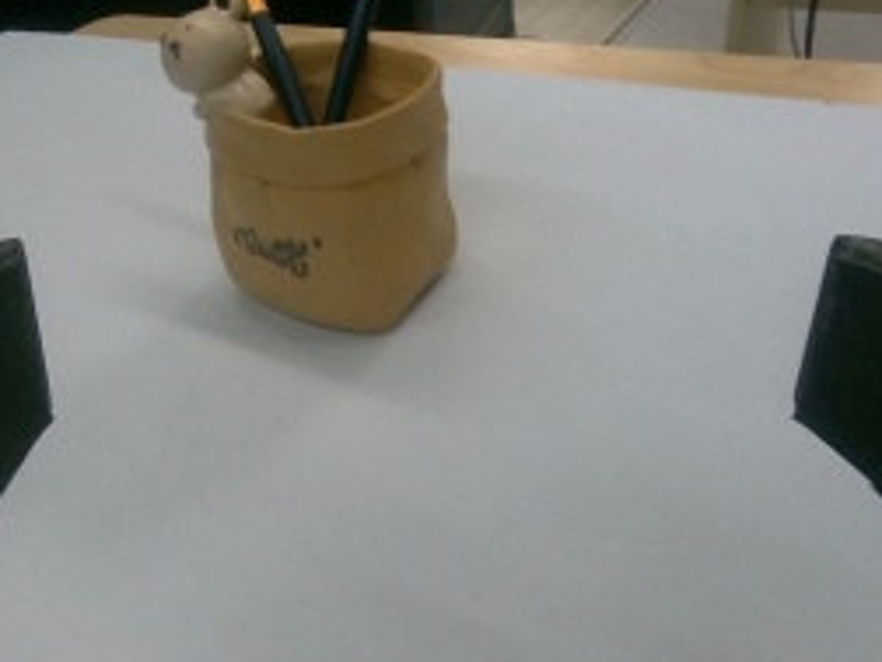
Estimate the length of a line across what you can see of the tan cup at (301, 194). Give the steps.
Physical size ~ 7.6 cm
Opposite edges: (216, 201), (446, 183)
Apparent size = sqrt((446 - 216)**2 + (201 - 183)**2) = 231 px
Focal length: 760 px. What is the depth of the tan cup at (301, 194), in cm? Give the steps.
Distance = focal length * physical size / apparent size = 760 * 7.6 / 231 = 25.0 cm
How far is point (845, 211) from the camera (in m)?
0.28
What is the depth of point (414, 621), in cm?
17.3
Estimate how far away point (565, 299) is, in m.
0.26
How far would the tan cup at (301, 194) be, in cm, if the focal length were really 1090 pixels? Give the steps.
Distance = focal length * physical size / apparent size = 1090 * 7.6 / 231 = 35.9 cm
